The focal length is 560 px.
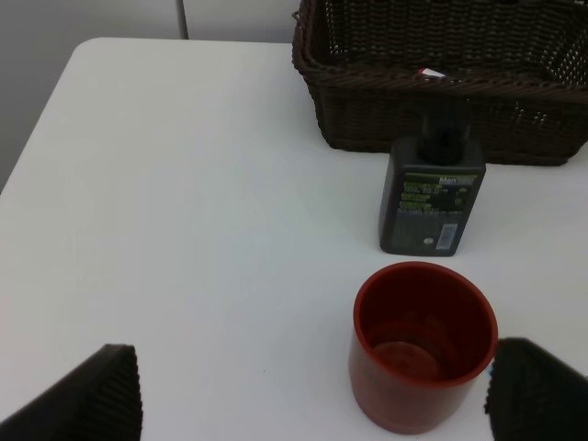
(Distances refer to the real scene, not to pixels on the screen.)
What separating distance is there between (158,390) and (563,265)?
336 mm

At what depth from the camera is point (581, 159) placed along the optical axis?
550 millimetres

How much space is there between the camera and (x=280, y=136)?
569 mm

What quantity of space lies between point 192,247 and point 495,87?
11.11 inches

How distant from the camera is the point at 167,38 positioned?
2.317 feet

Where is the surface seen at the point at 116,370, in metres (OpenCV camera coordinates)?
(-0.030, 0.026, 0.095)

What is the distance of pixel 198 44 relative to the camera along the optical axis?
2.213ft

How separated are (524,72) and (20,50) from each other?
61.6 cm

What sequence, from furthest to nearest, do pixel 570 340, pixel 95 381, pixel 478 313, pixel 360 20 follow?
pixel 360 20 > pixel 570 340 > pixel 478 313 > pixel 95 381

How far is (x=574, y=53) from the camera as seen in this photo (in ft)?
1.88

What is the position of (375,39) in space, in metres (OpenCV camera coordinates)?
(0.092, -0.199, 0.626)

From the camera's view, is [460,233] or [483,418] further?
[460,233]

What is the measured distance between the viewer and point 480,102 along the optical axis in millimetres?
473

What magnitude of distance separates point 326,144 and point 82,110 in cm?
26.0

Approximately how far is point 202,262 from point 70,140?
209 millimetres

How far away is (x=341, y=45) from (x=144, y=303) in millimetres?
362

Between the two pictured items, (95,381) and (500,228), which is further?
(500,228)

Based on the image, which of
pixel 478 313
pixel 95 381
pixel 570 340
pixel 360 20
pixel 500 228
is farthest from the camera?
pixel 360 20

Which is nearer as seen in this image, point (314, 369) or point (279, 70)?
point (314, 369)

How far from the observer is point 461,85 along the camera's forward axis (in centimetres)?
45.7

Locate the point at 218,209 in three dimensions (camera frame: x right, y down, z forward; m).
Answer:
(-0.068, -0.008, 0.504)

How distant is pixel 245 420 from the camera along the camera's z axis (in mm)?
380

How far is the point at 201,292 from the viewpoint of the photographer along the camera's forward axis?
1.464ft
